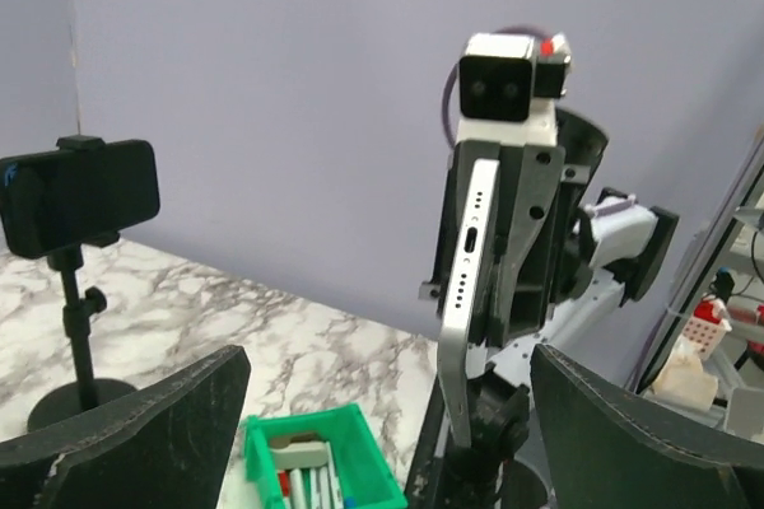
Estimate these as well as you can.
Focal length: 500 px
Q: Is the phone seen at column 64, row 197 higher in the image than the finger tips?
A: yes
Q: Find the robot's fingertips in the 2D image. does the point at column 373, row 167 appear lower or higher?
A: higher
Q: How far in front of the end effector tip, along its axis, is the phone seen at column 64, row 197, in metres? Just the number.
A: 0.222
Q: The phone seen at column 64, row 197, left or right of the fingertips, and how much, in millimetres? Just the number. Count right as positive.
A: -262
